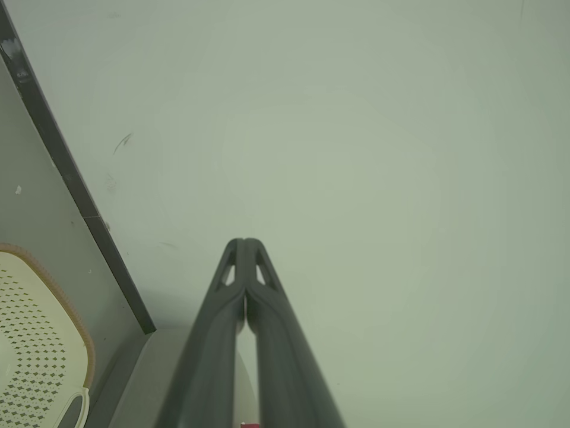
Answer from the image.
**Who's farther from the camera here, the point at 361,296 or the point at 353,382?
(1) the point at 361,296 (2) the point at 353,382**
2

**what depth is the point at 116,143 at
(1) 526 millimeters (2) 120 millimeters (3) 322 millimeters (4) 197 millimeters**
1

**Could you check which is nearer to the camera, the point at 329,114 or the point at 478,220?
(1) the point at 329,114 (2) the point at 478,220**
1

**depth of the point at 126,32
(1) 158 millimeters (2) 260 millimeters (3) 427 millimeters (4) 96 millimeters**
3

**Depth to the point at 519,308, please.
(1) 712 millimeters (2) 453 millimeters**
1

